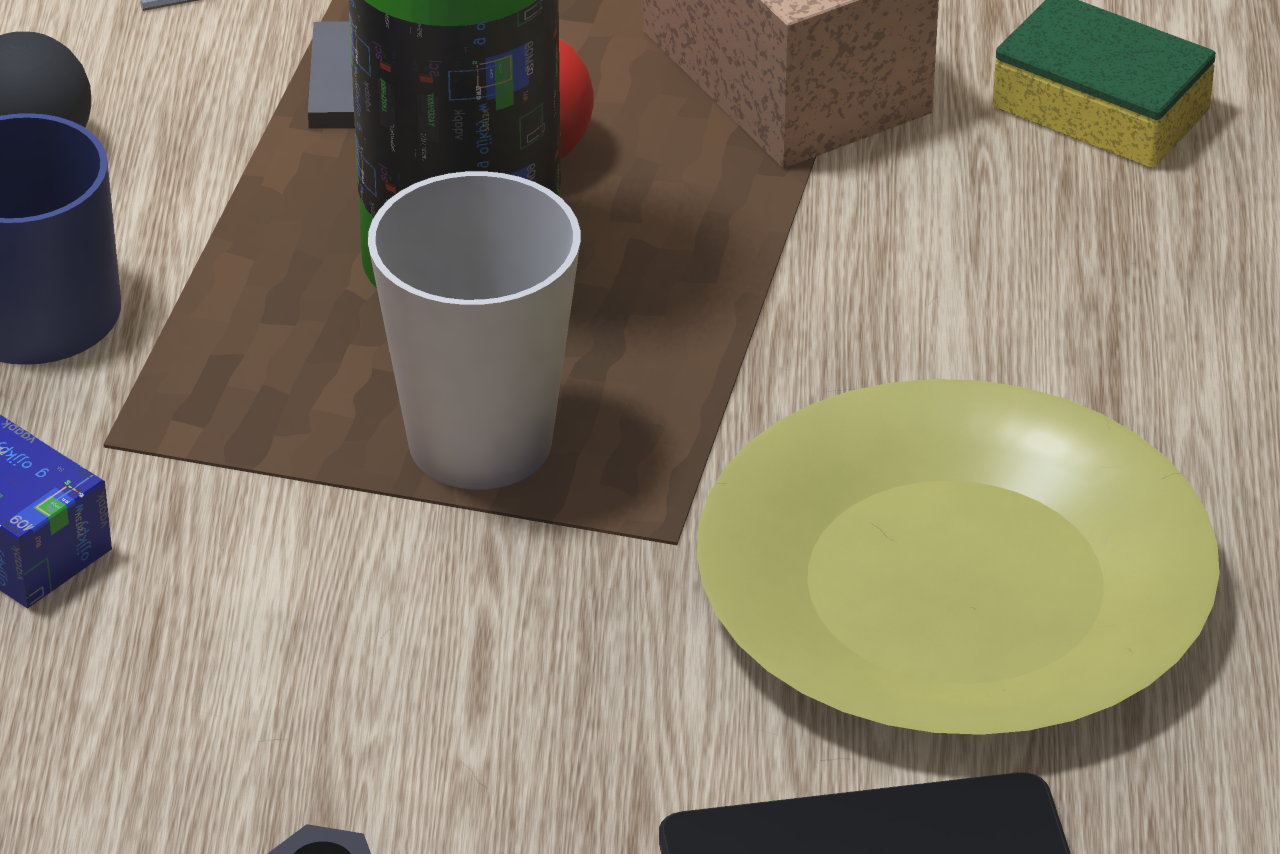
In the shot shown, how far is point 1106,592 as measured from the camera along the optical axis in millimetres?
1779

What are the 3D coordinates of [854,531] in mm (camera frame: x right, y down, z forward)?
(88, 43, 1806)

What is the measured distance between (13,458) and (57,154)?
175 mm

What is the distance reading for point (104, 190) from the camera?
186.6cm

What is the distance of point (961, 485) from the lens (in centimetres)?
182.8

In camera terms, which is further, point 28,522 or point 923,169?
point 923,169

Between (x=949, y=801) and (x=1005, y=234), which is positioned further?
(x=1005, y=234)

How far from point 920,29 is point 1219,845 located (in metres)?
0.464

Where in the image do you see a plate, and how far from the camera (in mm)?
[958, 556], 1795 mm

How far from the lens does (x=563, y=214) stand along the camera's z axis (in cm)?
179.3

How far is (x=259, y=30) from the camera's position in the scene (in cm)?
207.2

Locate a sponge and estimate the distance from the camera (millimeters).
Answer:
(1104, 79), 1988 millimeters

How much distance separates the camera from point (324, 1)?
2089mm

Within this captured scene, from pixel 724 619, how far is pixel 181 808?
8.89 inches

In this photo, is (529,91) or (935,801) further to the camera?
(529,91)

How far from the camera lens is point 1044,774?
1.708 m

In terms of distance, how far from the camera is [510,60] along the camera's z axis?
1.831m

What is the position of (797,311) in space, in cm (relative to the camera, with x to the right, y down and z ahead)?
(6.8, -5.0, 191.8)

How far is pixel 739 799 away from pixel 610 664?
3.51 inches
